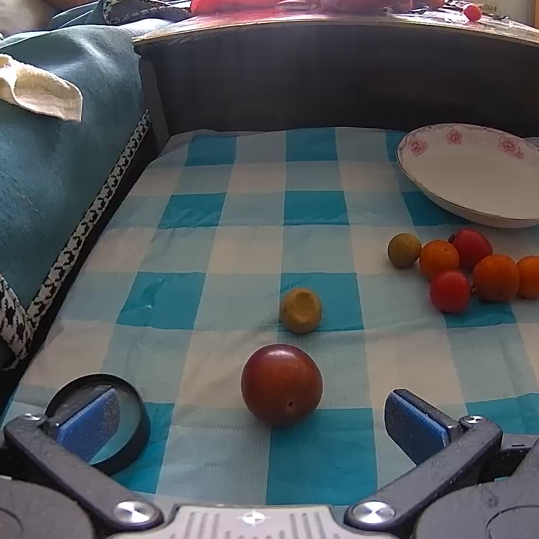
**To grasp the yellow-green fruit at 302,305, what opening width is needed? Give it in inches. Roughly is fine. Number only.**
1

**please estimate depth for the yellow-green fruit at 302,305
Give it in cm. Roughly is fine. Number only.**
25

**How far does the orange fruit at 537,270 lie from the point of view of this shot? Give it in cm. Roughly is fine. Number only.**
24

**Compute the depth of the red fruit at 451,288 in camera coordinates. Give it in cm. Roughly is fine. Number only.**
24

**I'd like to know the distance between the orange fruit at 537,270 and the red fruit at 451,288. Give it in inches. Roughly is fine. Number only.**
3

